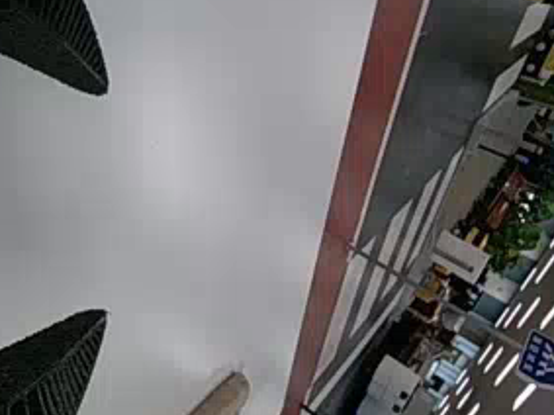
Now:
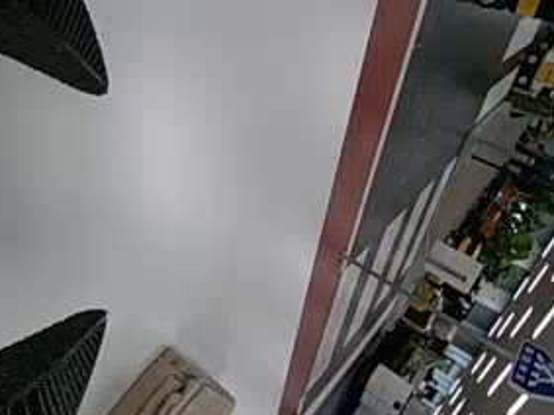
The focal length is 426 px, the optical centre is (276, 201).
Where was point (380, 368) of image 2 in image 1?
[387, 359]
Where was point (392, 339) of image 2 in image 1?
[398, 330]
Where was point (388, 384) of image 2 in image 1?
[395, 375]
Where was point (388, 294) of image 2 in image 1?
[394, 285]
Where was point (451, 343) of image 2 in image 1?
[458, 334]
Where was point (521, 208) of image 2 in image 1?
[529, 198]
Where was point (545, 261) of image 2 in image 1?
[553, 251]
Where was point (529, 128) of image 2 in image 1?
[537, 117]
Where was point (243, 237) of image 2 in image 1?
[243, 228]
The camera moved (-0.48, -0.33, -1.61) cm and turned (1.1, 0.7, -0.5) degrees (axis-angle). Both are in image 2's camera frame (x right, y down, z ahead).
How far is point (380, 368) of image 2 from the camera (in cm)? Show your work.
Same point in image 1: (387, 359)
Lens distortion: small
Corrected for the turn = (387, 359) rotated by (-1.1, -0.7, 0.5) degrees = (381, 369)
Disparity in x = 381 - 380 = 1 px, too small to triangulate
Depth by eye ≈ 729.6 cm
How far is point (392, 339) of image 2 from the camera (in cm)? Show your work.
Same point in image 1: (398, 330)
Lens distortion: small
Corrected for the turn = (398, 330) rotated by (-1.1, -0.7, 0.5) degrees = (392, 340)
Disparity in y = 340 - 339 = 1 px, too small to triangulate
Depth by eye ≈ 795.7 cm
